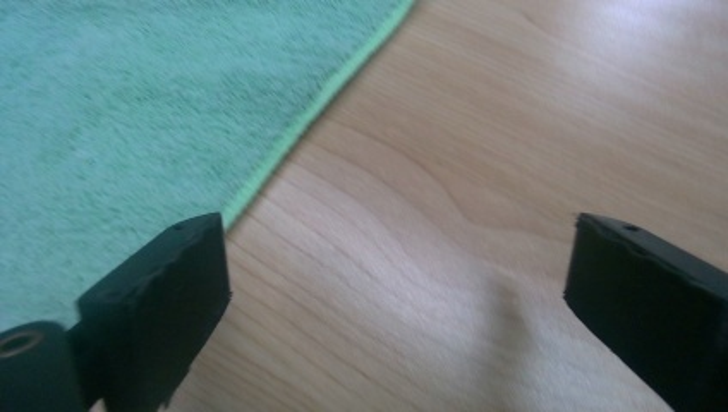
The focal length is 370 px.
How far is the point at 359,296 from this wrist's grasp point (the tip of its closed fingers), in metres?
0.024

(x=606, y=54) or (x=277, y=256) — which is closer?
(x=277, y=256)

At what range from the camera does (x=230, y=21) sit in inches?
6.75

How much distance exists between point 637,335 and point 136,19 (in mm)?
217

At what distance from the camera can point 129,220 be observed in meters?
0.128

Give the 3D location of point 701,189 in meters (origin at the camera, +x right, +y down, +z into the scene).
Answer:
(0.121, -0.006, 0.133)

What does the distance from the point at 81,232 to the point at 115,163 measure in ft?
0.091

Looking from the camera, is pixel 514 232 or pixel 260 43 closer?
pixel 514 232

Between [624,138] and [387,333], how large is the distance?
117mm

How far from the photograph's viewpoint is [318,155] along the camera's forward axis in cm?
13.9

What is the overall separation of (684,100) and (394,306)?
0.146 meters

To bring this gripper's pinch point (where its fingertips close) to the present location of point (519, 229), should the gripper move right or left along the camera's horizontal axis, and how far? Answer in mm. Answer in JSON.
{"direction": "right", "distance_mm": 44}

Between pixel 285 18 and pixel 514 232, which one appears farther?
pixel 285 18

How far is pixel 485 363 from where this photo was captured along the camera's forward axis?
0.108 m

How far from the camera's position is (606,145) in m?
0.141

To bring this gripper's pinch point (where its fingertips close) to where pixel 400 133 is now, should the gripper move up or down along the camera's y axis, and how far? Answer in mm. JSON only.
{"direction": "up", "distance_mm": 34}

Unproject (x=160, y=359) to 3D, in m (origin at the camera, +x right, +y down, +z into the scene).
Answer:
(-0.035, 0.026, 0.063)

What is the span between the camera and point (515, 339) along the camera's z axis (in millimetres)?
111

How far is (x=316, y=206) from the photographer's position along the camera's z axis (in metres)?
0.130

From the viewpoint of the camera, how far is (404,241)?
124mm

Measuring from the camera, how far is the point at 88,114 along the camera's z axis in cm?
14.8

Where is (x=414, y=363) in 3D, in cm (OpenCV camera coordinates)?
(1.5, 4.6, 10.8)

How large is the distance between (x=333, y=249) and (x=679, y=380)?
0.291 ft

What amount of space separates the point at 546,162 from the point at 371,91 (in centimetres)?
7.3

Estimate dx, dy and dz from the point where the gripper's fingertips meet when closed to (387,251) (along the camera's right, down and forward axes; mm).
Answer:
(-1, 9, 10)
